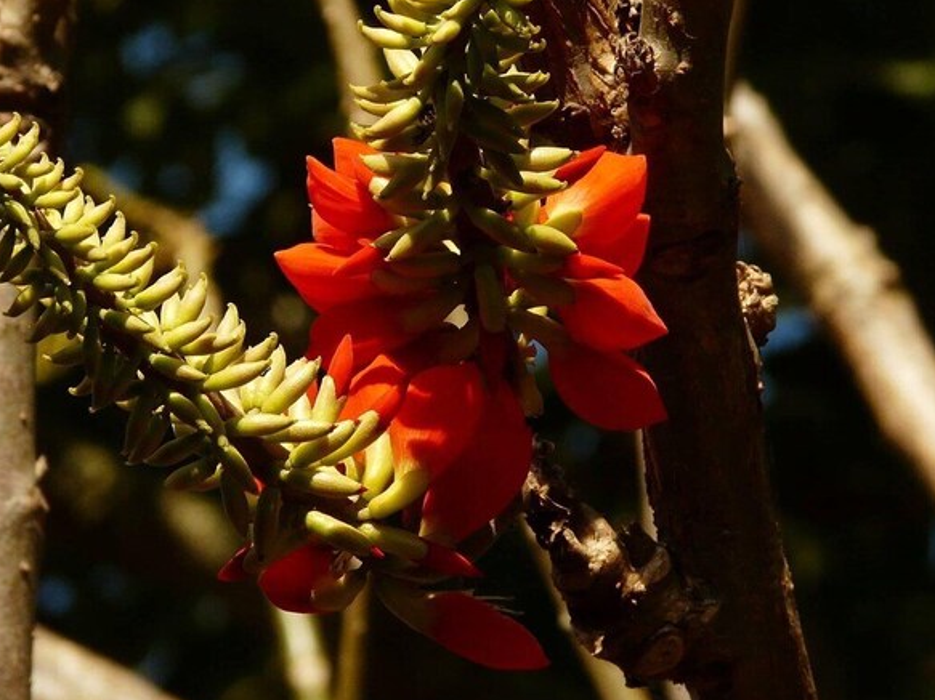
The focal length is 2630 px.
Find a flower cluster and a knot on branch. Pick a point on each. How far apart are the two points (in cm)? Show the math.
Flower cluster: at (384, 300), depth ≈ 56.5 cm
Knot on branch: at (613, 580), depth ≈ 58.4 cm
Difference across the image ≈ 8.1 cm
Depth difference = 58.4 - 56.5 = 1.9 cm
Total distance = sqrt(difference across the image^2 + depth difference^2) = sqrt(8.1^2 + 1.9^2) = 8.3 cm
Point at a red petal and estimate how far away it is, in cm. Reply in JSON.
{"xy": [467, 628], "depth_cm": 56.3}
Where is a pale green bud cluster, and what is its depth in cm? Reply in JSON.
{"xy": [178, 359], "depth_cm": 53.3}
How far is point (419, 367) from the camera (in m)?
0.57
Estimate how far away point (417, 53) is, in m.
0.54
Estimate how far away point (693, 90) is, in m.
0.57
